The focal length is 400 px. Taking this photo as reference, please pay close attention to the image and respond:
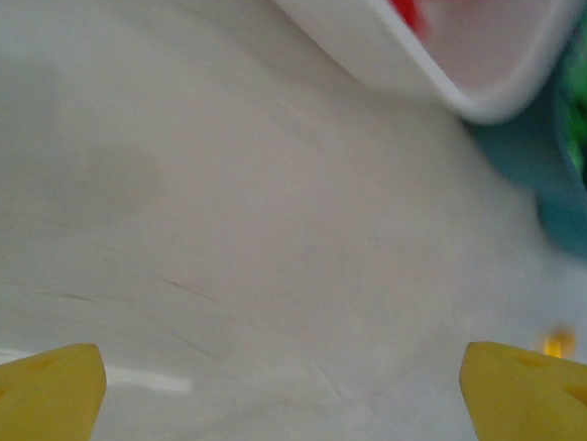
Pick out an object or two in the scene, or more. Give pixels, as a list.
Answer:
- white plastic tub (404, 62)

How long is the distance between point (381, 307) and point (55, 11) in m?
0.232

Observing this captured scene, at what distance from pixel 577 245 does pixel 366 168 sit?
22.1 centimetres

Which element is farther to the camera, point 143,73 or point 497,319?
point 497,319

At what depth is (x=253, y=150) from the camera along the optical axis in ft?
0.586

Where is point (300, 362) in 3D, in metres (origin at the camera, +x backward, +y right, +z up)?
(-0.233, 0.004, -0.083)

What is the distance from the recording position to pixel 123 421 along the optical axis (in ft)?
0.578

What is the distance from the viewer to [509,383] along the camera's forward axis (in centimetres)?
7.7

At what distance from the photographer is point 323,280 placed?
0.226m

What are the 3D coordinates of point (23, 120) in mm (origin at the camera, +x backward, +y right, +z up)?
(-126, -89, 33)

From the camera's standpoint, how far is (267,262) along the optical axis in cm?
20.0

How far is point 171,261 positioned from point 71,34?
93mm

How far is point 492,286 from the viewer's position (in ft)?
1.141

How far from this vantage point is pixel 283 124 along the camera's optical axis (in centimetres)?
18.4

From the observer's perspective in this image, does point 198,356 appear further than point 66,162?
Yes

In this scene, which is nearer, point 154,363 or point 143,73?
point 143,73

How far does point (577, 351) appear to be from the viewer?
534 millimetres

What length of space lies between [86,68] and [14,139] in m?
0.034
